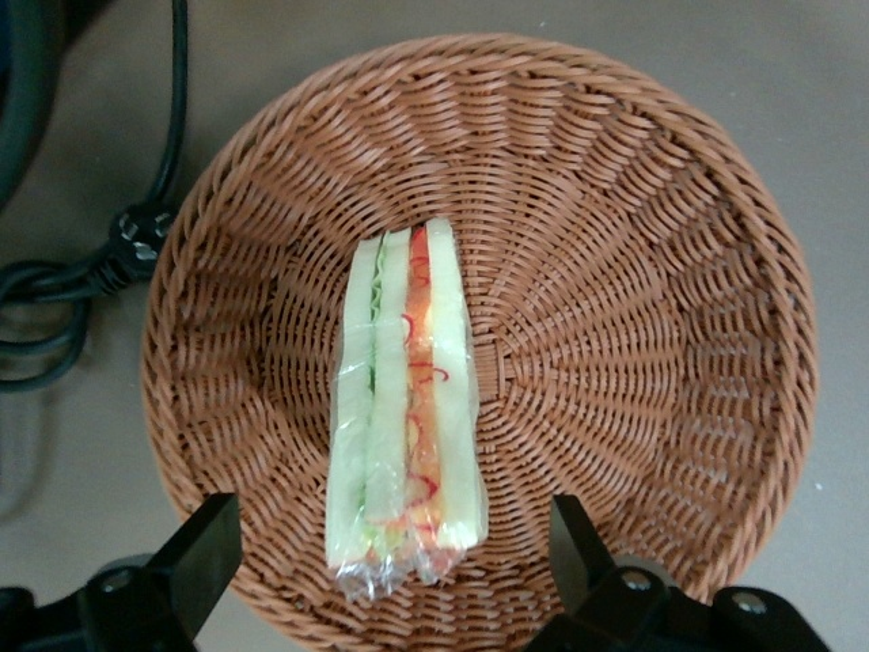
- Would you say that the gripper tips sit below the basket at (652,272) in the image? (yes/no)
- yes
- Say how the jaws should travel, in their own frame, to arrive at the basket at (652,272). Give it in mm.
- 119 mm to the right; 65 mm up; 110 mm forward
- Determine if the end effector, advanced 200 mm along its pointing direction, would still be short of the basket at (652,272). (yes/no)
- no
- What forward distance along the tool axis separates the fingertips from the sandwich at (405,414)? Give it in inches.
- 1.0 in
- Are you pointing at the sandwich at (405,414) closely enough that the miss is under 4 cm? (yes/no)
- yes
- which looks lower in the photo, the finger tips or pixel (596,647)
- pixel (596,647)
